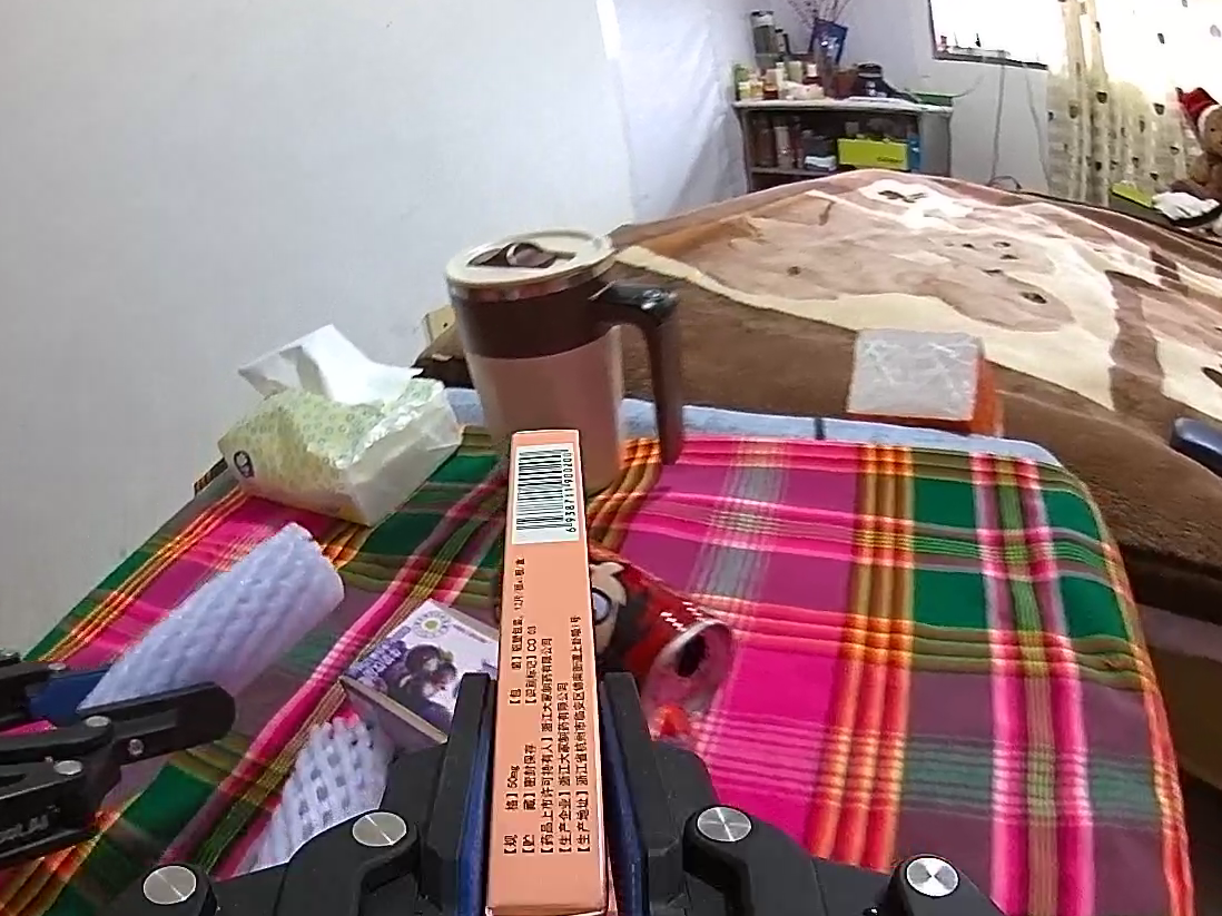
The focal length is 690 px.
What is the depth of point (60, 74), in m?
0.761
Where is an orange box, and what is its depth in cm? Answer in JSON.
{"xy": [549, 866], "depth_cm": 8.1}
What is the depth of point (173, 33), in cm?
87.0
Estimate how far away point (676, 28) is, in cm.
171.4
